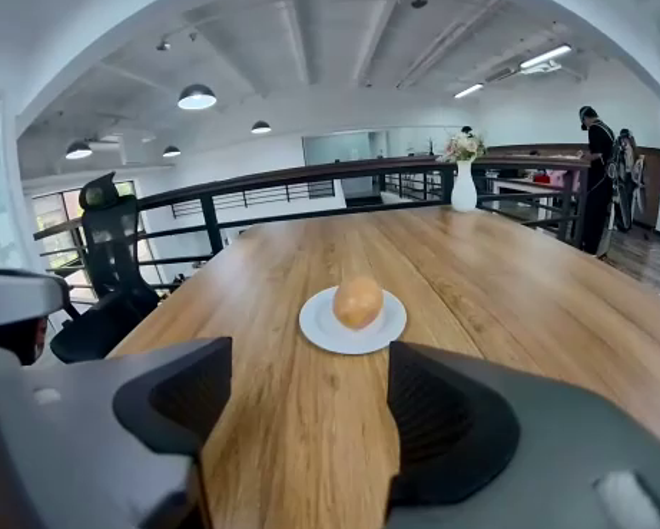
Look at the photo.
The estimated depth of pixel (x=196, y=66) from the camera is 273 cm.
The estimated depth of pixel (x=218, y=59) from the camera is 273 cm.
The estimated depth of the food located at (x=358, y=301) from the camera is 28 cm.
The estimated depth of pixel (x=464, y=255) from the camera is 48 cm.
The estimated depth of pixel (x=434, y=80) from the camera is 425 cm.
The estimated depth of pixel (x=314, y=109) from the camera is 511 cm.
